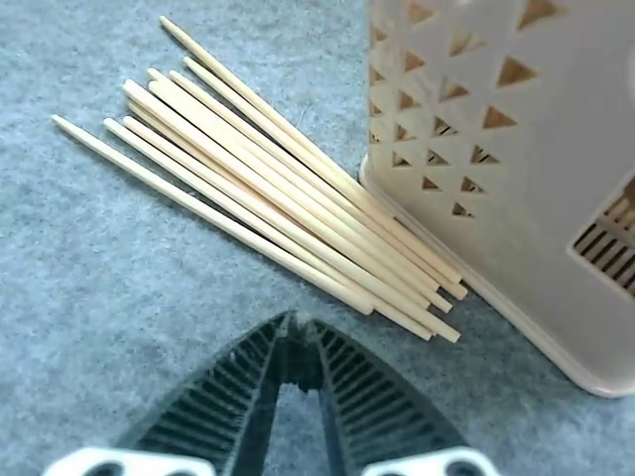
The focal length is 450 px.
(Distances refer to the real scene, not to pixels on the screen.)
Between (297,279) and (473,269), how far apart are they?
72 mm

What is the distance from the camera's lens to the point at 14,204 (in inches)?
8.28

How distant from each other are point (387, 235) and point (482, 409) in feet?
0.249

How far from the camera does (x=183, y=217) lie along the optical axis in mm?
204

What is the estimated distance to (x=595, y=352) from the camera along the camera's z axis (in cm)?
15.2

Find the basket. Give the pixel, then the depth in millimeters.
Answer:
[515,149], 122 millimeters

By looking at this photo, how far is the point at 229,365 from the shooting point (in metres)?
0.104

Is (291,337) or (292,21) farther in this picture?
(292,21)

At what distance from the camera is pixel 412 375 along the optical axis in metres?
0.167

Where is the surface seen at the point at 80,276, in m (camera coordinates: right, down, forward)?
(-0.106, 0.016, 0.191)

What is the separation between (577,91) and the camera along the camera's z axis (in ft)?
0.318

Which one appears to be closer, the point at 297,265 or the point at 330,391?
the point at 330,391

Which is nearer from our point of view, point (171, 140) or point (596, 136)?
point (596, 136)

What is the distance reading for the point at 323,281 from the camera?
7.12 inches

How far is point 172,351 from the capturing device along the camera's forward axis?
17.3 cm

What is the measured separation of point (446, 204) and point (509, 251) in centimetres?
2.8

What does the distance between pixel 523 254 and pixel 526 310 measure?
0.103 feet

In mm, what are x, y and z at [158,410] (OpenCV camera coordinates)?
(-33, 33, 87)
